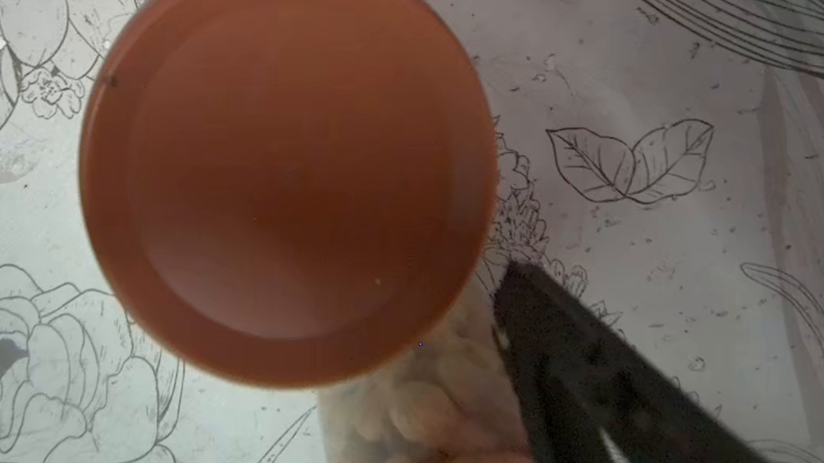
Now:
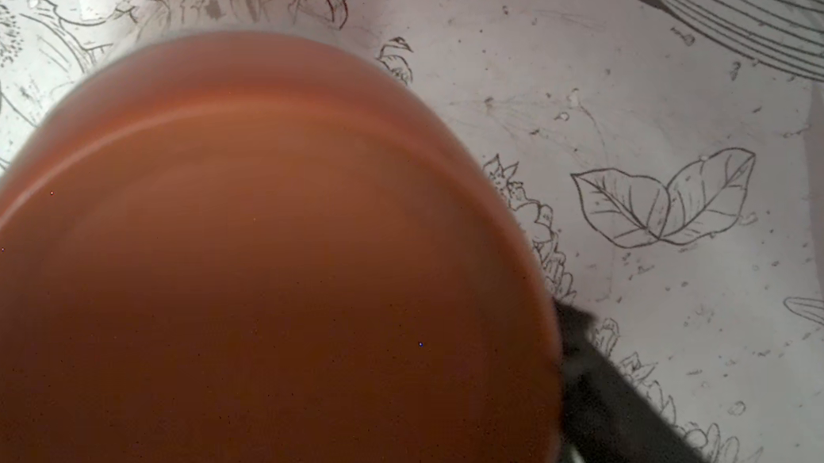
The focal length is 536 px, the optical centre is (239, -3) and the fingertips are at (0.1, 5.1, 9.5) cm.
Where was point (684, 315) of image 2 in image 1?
[647, 270]
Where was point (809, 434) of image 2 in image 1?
[766, 397]
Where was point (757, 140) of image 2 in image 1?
[715, 114]
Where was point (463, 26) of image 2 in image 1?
out of view
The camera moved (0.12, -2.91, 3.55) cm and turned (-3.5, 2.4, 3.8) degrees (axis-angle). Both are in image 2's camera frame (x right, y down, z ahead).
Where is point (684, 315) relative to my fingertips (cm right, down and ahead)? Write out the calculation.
Same point in image 1: (647, 270)
Lens distortion: small
With the camera's turn undone = (647, 270) rotated by (3.5, -2.4, -3.8) degrees = (618, 198)
Shift in y = 198 − 315 = -117 px
Pixels from centre = 198 − (-3) = 201 px
Depth = (focal length × move down − pixels from centre × move ahead) / shift = (536 × (-2.91) − 201 × 3.55) / (-117) = (-1559.76 − 713.55) / (-117) = -2273.31 / (-117) = 19.4 cm
Right of the camera ≈ 16.1 cm
Down from the camera ≈ 10.8 cm
From the fingertips = (right, down, depth) − fingertips = (16.1, 10.8, 19.4) − (0.1, 5.1, 9.5) = (16.0, 5.7, 9.9) cm
Between the fingers? no
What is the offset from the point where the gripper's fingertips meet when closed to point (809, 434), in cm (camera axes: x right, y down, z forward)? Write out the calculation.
Same point in image 1: (766, 397)
Lens distortion: small
With the camera's turn undone = (766, 397) rotated by (3.5, -2.4, -3.8) degrees = (726, 303)
Shift in y = 303 − 434 = -131 px
Pixels from centre = 303 − (-3) = 306 px
Depth = (focal length × move down − pixels from centre × move ahead) / shift = (536 × (-2.91) − 306 × 3.55) / (-131) = (-1559.76 − 1086.3) / (-131) = -2646.06 / (-131) = 20.2 cm
Right of the camera ≈ 21.5 cm
Down from the camera ≈ 15.4 cm
From the fingertips = (right, down, depth) − fingertips = (21.5, 15.4, 20.2) − (0.1, 5.1, 9.5) = (21.4, 10.3, 10.7) cm
Between the fingers? no
